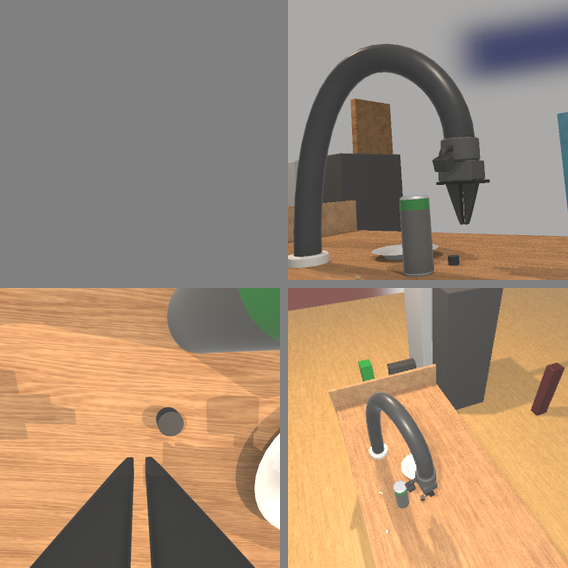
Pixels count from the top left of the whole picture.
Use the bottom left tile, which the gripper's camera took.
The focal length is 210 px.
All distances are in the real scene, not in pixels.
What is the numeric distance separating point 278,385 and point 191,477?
0.113 meters

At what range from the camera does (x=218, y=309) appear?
2.76 inches

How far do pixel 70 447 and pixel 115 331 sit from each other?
10.7 cm

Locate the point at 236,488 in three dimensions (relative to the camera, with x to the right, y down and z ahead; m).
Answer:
(0.098, 0.061, 0.209)

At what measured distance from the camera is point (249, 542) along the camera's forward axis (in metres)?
0.235

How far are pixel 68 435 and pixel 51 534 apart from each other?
0.118 metres

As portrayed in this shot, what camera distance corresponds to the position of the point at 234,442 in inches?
7.57

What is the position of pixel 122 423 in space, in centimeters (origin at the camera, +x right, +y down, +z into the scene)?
(-1.5, -0.4, 18.3)

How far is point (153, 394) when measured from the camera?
0.574 ft

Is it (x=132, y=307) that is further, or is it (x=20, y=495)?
(x=20, y=495)

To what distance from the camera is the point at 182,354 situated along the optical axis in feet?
0.541

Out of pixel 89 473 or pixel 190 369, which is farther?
pixel 89 473

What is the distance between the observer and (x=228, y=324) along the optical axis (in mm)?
70

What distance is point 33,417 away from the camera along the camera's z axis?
0.584ft

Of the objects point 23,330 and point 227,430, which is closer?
point 23,330

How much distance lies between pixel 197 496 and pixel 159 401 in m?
0.108

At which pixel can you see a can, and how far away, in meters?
(225, 319), 0.070 meters

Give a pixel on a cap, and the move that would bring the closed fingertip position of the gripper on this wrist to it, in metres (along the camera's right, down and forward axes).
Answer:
(169,421), offset (0.024, -0.026, 0.053)

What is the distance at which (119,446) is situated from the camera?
0.190 meters
